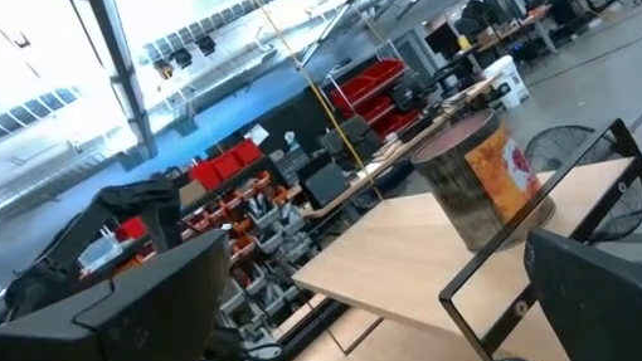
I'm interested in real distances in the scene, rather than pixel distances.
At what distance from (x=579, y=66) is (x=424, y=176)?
5.544 metres

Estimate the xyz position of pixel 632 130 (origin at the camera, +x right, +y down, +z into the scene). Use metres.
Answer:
(2.065, -0.333, 2.586)

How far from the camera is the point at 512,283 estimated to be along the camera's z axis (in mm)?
255

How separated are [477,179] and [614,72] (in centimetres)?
461.4

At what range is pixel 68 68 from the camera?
3346mm

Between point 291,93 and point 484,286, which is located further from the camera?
point 291,93

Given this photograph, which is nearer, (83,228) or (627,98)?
(83,228)

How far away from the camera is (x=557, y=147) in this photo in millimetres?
1789

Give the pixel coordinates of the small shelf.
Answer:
[472, 261]

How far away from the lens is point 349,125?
3.495 m

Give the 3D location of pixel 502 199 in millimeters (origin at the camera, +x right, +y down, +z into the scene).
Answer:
(132, 14, 288)

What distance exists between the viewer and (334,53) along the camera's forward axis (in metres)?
4.908

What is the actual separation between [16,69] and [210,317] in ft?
12.508

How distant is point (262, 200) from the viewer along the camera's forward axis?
7.819 feet

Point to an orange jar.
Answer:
(473,186)

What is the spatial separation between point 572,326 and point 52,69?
155.88 inches

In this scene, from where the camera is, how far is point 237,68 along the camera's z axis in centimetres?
453.6

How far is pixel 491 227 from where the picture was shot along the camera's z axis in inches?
11.63
